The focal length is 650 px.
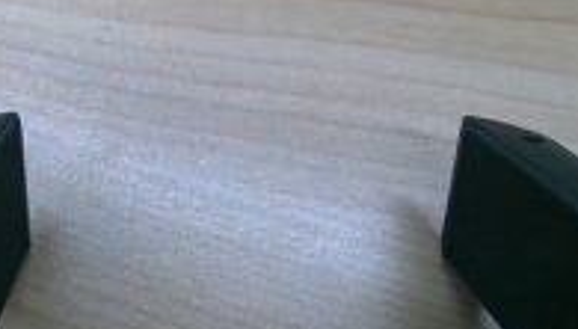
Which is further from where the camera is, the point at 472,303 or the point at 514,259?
the point at 472,303

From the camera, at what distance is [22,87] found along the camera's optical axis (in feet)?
0.364

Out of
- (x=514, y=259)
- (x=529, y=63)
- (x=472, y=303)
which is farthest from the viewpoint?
(x=529, y=63)

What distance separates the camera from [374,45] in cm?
12.5

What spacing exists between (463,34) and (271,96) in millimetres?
40

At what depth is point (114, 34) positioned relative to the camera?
0.388ft

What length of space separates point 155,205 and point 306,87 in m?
0.035

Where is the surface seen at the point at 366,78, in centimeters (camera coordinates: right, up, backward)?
(1.4, 1.6, -12.1)

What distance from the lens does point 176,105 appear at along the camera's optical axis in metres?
0.113

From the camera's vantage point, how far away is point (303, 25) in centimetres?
12.5

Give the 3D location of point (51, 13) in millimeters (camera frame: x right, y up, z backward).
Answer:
(-46, 29, -119)

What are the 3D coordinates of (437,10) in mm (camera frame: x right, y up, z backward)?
(28, 30, -131)

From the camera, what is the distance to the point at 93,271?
0.098 m

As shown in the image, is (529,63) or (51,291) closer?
(51,291)

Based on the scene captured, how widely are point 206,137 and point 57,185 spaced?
0.027 meters

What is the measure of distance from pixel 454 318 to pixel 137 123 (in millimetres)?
60

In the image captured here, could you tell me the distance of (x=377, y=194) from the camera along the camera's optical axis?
0.111m

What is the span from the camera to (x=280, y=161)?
11.1cm

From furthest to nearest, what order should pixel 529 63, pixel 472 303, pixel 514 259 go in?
pixel 529 63
pixel 472 303
pixel 514 259

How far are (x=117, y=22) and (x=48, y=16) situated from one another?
13mm

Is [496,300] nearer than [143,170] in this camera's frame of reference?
Yes

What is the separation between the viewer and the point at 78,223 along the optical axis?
3.99 inches

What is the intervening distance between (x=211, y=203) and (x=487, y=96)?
0.054 metres
